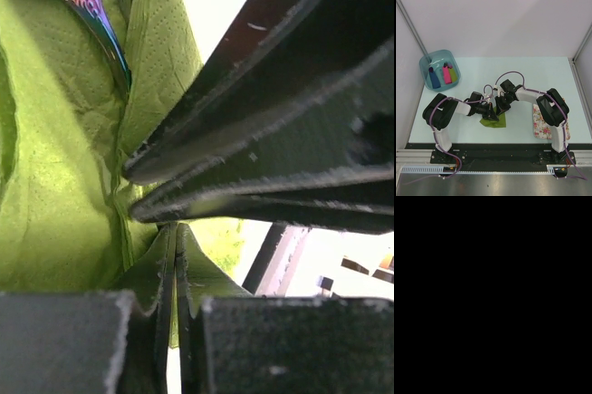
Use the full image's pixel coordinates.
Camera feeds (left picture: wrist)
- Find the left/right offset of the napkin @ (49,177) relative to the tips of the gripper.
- 0.029 metres to the left
